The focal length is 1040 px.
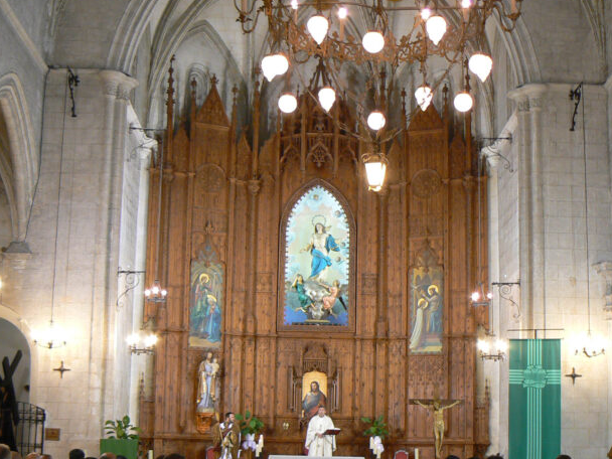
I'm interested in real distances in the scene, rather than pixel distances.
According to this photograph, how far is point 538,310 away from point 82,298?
784 cm

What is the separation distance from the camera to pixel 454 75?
80.4 ft

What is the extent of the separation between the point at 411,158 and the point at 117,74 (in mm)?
8103

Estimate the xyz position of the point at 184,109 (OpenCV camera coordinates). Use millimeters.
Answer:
(-2870, -2846, 24724)

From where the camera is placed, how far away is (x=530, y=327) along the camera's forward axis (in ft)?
58.6

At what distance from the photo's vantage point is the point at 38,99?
721 inches

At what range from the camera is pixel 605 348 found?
695 inches

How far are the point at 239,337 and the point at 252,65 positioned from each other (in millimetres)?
6690

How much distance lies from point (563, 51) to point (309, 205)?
7718 millimetres

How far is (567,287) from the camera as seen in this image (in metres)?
18.0

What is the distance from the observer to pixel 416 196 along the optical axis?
24.0 m

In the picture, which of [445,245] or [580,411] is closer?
[580,411]

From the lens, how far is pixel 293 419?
22.8m

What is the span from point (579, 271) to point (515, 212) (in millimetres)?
2296

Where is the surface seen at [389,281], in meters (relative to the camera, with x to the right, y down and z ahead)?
(1.90, 1.19, 23.72)

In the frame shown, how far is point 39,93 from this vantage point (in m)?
18.4

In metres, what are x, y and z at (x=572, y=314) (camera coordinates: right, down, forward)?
(4.62, 1.47, 17.84)

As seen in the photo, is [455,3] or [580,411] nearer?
[580,411]

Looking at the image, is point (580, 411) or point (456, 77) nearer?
point (580, 411)

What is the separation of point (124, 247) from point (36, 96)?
386 cm

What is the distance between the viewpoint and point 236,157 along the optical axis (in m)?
24.1
